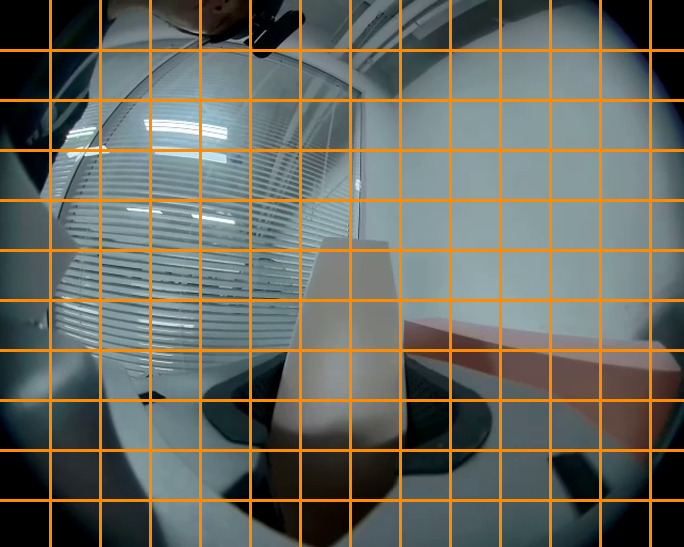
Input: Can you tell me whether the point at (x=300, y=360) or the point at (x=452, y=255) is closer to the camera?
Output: The point at (x=300, y=360).
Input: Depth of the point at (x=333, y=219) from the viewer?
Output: 60.5 cm.
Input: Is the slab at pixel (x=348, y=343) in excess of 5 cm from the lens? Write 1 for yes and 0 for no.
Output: 1
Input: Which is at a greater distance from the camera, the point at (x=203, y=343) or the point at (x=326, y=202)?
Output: The point at (x=326, y=202).
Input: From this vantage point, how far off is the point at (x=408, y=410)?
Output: 7.2 cm.
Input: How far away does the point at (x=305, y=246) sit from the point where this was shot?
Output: 53.1 cm.
